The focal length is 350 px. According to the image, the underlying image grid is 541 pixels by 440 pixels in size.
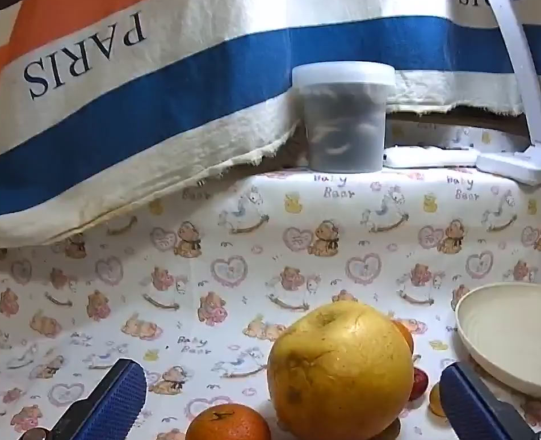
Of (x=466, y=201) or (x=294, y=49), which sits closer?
(x=466, y=201)

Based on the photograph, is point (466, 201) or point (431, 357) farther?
point (466, 201)

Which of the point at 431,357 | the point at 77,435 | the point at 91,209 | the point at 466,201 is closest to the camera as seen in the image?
the point at 77,435

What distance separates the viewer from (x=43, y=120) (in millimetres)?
264

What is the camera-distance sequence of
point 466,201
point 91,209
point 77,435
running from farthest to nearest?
point 466,201
point 91,209
point 77,435

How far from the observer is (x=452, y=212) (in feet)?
1.011

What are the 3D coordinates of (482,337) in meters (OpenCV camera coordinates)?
(0.194, 0.103, 0.261)

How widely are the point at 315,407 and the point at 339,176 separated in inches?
8.54

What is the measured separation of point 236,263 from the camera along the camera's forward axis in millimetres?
331

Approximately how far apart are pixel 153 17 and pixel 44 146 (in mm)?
152

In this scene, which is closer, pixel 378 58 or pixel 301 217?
pixel 301 217

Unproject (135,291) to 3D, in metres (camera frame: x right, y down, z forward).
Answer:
(-0.140, 0.071, 0.335)

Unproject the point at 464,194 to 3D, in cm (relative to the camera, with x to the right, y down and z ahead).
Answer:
(19.0, -3.0, 30.5)

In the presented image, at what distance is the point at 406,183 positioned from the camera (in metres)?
0.309

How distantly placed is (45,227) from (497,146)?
0.543 meters

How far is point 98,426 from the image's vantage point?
2.76 inches

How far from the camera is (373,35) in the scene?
342 mm

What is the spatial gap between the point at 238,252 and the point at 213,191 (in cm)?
6.2

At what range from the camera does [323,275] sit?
1.076 ft

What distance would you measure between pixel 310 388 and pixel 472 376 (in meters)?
0.088

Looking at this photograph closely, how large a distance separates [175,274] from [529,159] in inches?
17.14

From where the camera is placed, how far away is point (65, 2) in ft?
0.789

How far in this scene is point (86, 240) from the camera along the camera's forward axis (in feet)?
1.089
